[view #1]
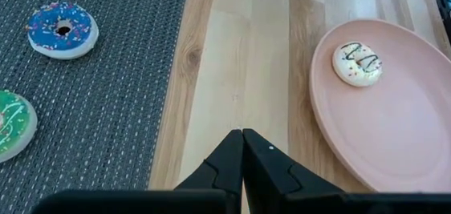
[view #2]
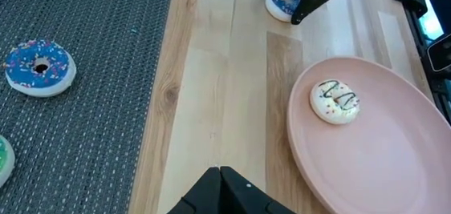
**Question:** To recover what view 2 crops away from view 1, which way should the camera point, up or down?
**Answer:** down

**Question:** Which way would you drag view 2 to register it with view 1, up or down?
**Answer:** up

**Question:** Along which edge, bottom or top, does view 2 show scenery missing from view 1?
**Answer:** top

